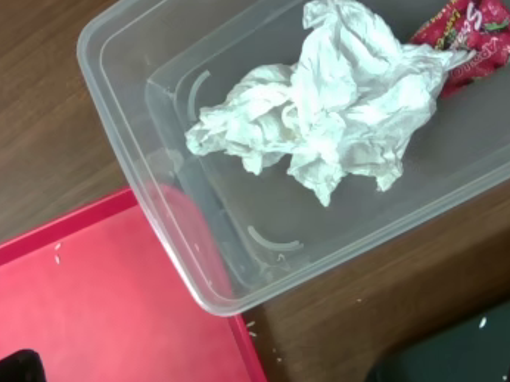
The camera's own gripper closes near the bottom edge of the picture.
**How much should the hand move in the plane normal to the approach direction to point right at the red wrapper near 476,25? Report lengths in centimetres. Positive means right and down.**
12.9, -4.5

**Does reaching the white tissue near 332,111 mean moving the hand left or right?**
right

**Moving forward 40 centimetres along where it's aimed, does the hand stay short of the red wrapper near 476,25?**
No

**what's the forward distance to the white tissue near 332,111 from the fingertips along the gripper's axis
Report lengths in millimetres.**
229

